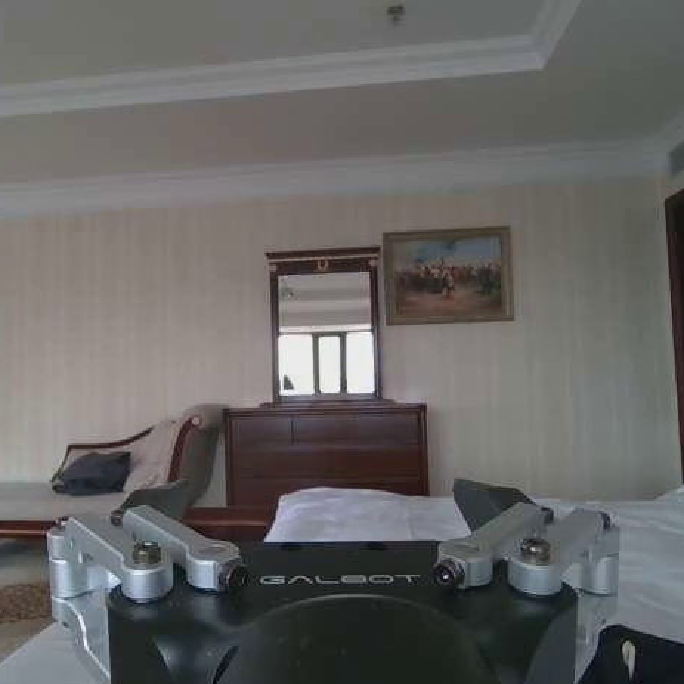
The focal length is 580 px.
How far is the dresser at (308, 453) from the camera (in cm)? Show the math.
Physical size ≈ 113.7 cm
Endpoints: (226, 457), (425, 449)
Size in pixels = √((425 − 226)² + (457 − 449)²) = 199 px
Depth = focal length × physical size ÷ size in pixels = 580 × 113.7 ÷ 199 = 331.4 cm
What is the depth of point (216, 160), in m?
3.80
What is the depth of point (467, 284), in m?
3.75
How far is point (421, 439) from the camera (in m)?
3.26
